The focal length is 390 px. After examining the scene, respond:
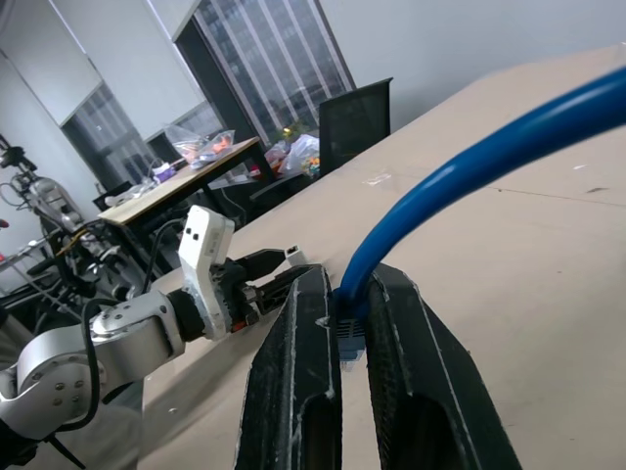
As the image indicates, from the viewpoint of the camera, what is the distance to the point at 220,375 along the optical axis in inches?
12.61

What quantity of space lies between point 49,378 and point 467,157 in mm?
305

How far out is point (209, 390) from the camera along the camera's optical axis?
12.24 inches

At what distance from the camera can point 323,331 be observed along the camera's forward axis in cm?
6.7

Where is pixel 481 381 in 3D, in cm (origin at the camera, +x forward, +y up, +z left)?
(6.1, -2.3, -2.8)

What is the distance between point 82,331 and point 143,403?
9.4cm

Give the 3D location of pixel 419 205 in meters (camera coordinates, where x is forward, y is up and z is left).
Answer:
(0.064, 0.005, -0.019)

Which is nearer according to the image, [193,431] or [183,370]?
[193,431]

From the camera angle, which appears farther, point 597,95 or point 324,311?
point 324,311

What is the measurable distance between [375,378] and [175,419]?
28.2 cm

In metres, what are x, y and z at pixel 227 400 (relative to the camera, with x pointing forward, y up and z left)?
(0.291, -0.126, 0.061)

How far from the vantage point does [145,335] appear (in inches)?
11.75

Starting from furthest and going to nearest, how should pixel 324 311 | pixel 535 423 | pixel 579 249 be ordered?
1. pixel 579 249
2. pixel 535 423
3. pixel 324 311

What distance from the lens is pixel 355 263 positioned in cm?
7.7

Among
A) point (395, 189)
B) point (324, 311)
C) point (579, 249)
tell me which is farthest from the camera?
point (395, 189)

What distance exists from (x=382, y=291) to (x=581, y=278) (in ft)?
0.695

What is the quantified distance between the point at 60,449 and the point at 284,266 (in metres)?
0.249

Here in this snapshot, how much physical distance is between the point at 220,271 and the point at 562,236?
26.1 cm

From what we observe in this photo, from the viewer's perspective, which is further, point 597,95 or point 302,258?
point 302,258

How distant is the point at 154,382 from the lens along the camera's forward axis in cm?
36.1

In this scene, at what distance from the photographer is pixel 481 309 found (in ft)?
0.797

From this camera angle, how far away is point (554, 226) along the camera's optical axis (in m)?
0.282

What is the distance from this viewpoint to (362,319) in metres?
0.086
